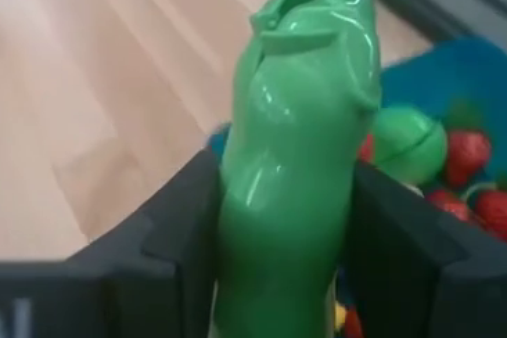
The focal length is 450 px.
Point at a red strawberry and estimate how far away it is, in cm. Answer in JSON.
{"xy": [470, 148], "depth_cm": 26.7}
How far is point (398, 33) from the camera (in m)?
0.369
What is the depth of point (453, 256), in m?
0.060
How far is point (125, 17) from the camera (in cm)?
38.0
